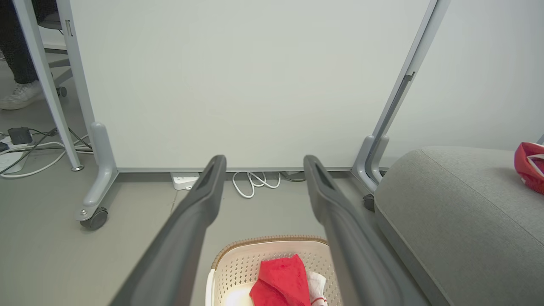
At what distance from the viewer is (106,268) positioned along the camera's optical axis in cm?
48.7

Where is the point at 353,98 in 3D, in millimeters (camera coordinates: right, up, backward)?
(293, 168, -727)

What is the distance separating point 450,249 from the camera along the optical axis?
16.91 inches

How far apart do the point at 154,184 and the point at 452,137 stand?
130.3 centimetres

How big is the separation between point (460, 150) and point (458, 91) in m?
0.402

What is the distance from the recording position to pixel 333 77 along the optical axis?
0.667m

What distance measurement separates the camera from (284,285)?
428mm

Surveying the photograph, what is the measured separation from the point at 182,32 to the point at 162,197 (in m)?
0.523

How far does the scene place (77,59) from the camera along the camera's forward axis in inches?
19.61

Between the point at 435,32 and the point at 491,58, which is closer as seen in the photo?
the point at 435,32

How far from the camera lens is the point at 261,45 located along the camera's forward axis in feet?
1.886

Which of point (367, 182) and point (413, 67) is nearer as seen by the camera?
point (413, 67)

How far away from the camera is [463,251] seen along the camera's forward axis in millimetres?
404

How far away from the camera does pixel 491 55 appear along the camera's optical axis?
2.408ft

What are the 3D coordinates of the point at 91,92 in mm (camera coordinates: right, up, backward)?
(-486, 147, -546)

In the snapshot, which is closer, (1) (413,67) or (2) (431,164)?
(2) (431,164)

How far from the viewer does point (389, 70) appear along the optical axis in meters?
0.697

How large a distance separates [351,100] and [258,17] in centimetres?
41.0

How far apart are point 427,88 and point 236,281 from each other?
90.9 centimetres

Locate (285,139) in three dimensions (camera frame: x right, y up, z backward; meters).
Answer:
(0.054, 0.026, -0.759)

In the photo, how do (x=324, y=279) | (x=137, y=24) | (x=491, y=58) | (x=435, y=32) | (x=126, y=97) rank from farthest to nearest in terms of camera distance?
1. (x=491, y=58)
2. (x=435, y=32)
3. (x=126, y=97)
4. (x=137, y=24)
5. (x=324, y=279)

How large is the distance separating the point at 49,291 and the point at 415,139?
1.275 m

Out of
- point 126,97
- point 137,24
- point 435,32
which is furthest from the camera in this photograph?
point 435,32
